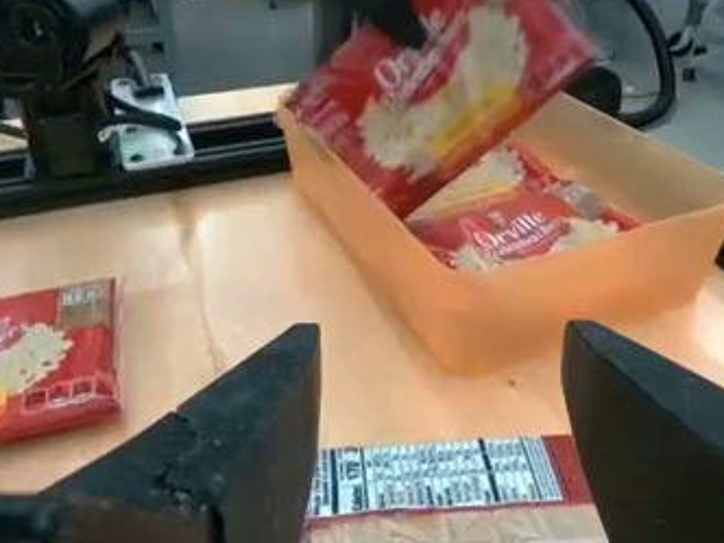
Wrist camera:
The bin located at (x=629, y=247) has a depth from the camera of 33 cm.
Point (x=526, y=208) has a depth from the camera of 45 cm.
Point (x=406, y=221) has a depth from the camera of 44 cm.
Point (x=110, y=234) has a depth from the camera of 46 cm.
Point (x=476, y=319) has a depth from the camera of 32 cm.
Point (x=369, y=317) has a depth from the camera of 38 cm.
